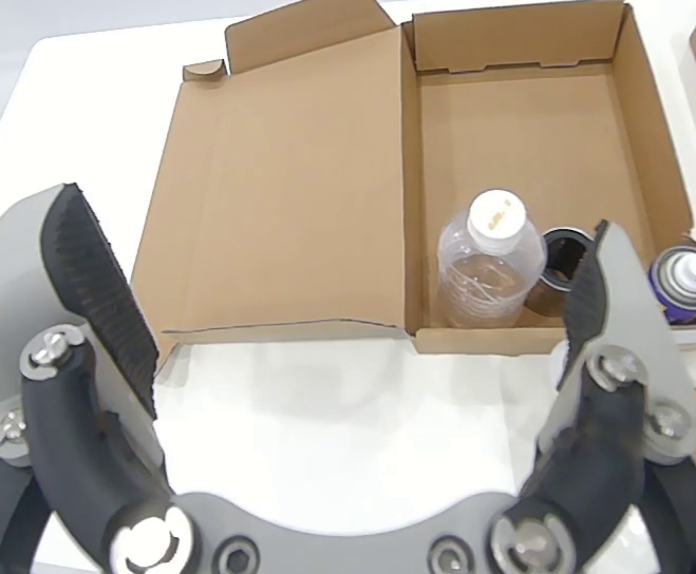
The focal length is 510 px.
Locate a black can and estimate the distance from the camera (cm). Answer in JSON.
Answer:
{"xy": [562, 260], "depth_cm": 37.8}

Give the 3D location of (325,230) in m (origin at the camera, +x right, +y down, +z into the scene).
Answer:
(-0.019, -0.048, 0.433)

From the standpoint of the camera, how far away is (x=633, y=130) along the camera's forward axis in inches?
17.54

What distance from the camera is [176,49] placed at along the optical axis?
1.963 ft

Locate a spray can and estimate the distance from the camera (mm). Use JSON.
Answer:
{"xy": [684, 282], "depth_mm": 314}

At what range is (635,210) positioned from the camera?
43.6 cm

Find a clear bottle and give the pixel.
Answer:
[489, 265]

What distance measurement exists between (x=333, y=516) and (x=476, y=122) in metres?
0.376

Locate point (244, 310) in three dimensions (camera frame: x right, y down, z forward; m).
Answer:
(-0.088, 0.020, 0.442)

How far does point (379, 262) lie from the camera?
401 millimetres

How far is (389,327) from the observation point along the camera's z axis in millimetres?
384

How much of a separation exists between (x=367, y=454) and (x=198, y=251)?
236 mm

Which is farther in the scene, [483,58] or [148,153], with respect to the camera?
[148,153]

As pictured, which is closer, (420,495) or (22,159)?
(420,495)

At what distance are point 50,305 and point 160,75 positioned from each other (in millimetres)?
589

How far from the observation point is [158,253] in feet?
1.622

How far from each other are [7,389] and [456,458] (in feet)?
1.192

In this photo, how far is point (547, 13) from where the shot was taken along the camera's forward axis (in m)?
0.445

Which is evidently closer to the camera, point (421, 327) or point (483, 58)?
point (421, 327)

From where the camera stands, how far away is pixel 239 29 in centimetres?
50.1
